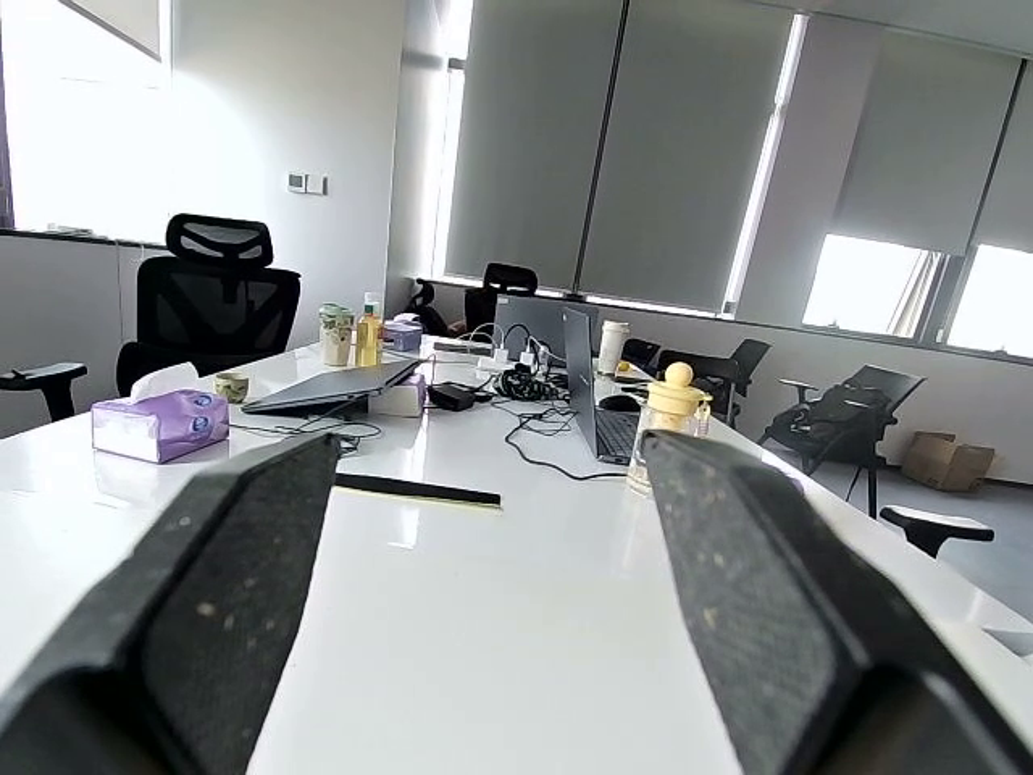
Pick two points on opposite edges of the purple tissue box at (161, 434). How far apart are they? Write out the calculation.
Actual size ≈ 8.0 cm
Edge pixels: (156, 397), (165, 460)
Size in the image = √((165 - 156)² + (460 - 397)²) = 64 px
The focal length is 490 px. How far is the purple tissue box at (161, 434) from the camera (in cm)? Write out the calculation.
Distance = focal length × actual size / size in the image = 490 × 8.0 / 64 = 61.2 cm
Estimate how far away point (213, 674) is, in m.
0.063
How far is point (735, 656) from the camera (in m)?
0.070
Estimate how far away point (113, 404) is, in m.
0.580
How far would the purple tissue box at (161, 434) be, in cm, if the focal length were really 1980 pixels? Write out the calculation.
Distance = focal length × actual size / size in the image = 1980 × 8.0 / 64 = 247.5 cm
